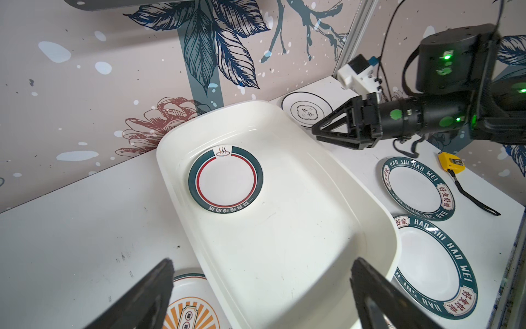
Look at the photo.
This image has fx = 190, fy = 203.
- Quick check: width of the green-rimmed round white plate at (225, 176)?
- Just about 178 mm.
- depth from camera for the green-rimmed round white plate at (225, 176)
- 445 mm.
